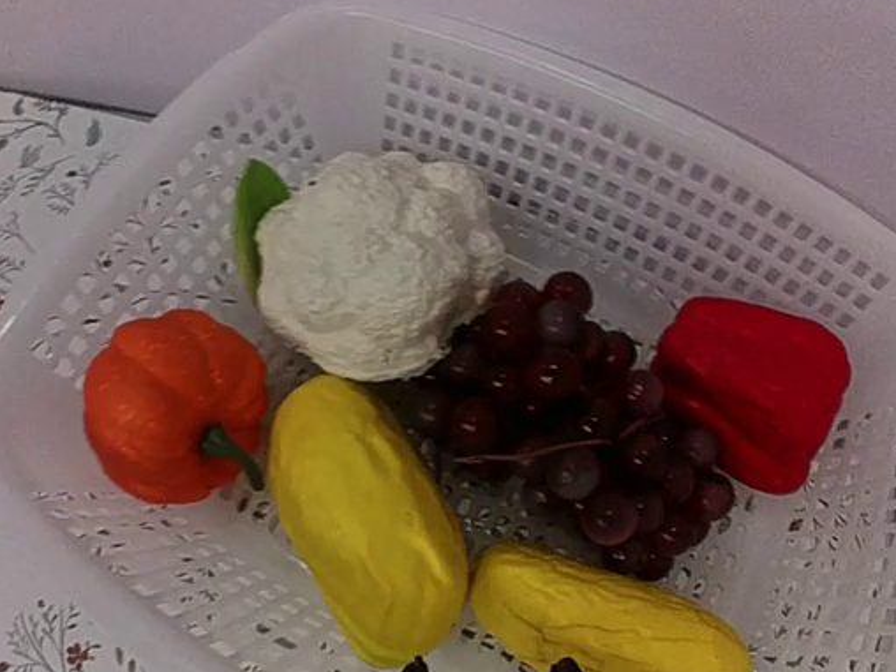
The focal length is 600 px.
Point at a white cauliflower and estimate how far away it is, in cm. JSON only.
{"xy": [381, 254], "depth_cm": 20.7}
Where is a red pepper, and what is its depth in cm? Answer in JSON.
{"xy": [757, 374], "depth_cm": 22.1}
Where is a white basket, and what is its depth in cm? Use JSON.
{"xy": [836, 577], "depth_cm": 20.9}
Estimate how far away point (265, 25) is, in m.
0.266
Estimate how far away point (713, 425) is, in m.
0.237
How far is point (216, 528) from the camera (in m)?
0.249
